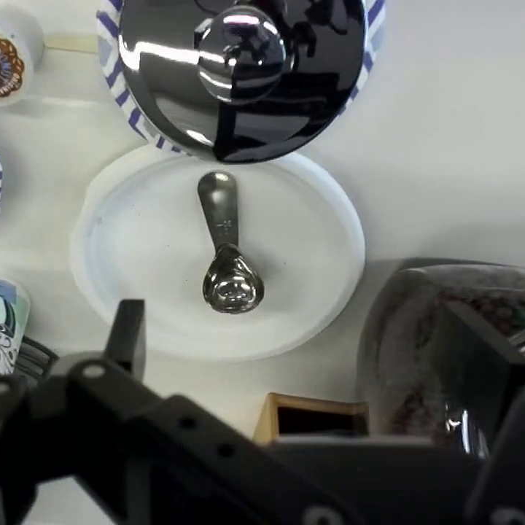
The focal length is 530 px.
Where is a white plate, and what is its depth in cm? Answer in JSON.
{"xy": [141, 241], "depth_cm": 42.4}
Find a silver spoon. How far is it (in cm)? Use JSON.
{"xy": [232, 285], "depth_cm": 41.1}
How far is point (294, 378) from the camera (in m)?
0.524
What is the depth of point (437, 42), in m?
0.313
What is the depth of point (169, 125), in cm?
30.1
